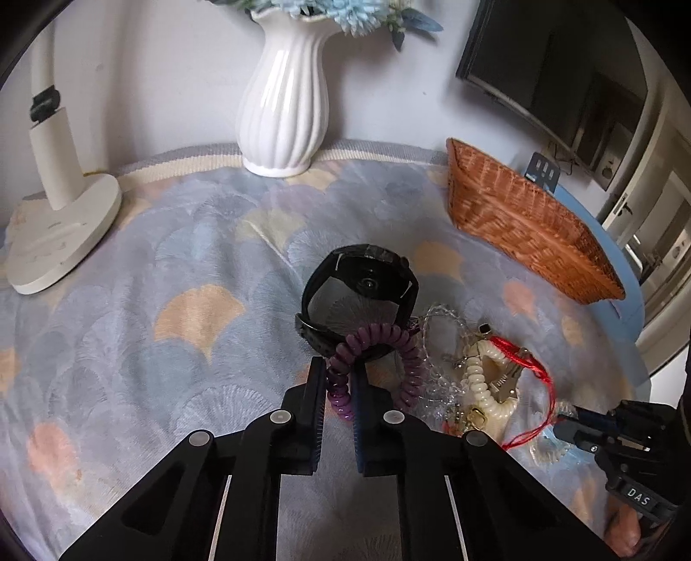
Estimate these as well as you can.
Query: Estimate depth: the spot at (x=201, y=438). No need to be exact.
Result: about 65 millimeters
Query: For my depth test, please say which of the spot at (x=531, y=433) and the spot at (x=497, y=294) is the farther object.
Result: the spot at (x=497, y=294)
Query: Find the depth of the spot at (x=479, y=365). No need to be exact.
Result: about 145 millimeters
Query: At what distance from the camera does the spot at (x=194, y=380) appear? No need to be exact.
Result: about 121 millimeters
